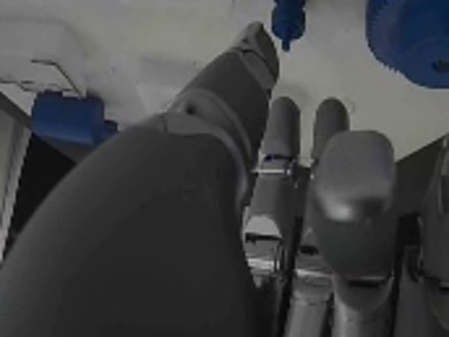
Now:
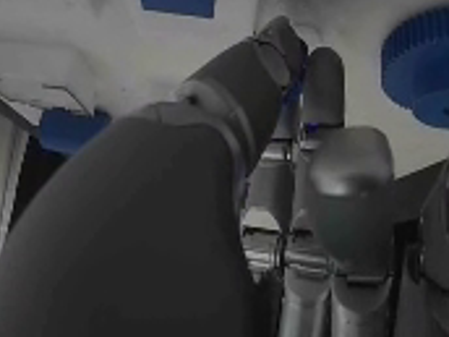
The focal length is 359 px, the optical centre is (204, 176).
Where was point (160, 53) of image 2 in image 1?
[147, 24]
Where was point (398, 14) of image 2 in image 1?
out of view
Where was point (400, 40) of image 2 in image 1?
out of view
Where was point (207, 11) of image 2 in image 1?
out of view
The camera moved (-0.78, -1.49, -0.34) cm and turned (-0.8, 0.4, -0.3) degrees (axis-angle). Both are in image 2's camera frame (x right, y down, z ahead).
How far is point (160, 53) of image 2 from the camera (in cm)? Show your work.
Match in image 1: (147, 24)
Lens distortion: too large to triangulate
Estimated depth ≈ 18.4 cm
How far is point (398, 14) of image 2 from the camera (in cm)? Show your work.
Match in image 1: out of view, so can't triangulate
Estimated depth ≈ 11.4 cm
